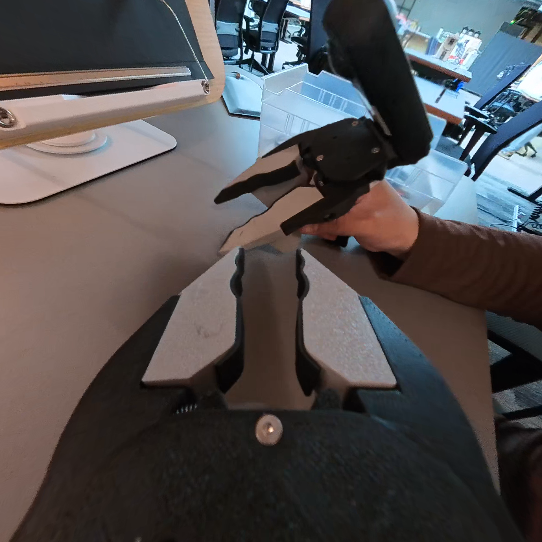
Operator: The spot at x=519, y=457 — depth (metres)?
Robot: Roughly 0.259 metres from the viewpoint.
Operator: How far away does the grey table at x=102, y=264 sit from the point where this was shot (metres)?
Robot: It's about 0.196 metres away.
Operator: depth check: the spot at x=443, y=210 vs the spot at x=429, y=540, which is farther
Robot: The spot at x=443, y=210, I'd say.
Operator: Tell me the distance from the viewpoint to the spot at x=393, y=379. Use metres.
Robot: 0.064 metres or so.
